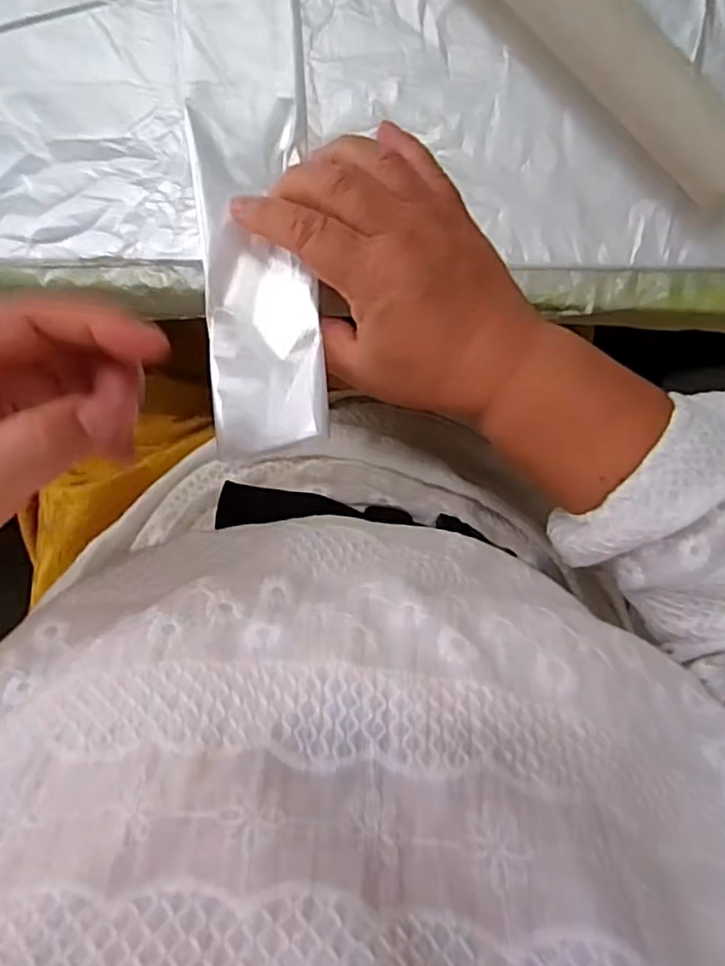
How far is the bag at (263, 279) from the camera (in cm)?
33.5
